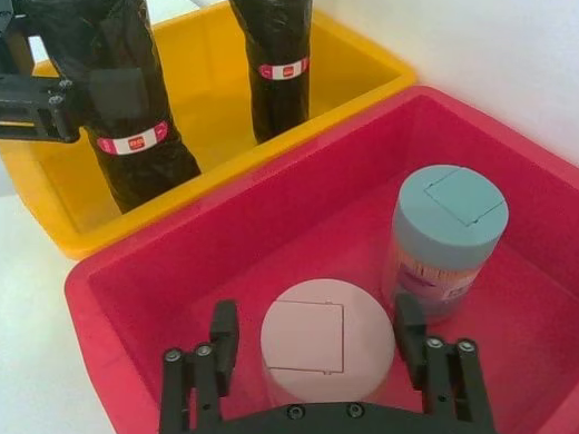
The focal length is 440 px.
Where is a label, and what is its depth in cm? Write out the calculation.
Location: (137, 142)
Edge pixels: (102, 149), (167, 132)
Size in pixels = sqrt((167 - 102)^2 + (149 - 132)^2) = 67 px
Physical size ≈ 3.3 cm
Depth = focal length * physical size / size in pixels = 440 * 3.3 / 67 = 21.7 cm
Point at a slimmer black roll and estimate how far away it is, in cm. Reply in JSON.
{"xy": [82, 2], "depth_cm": 16.3}
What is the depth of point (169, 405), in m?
0.118
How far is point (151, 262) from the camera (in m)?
0.209
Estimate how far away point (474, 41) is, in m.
0.255
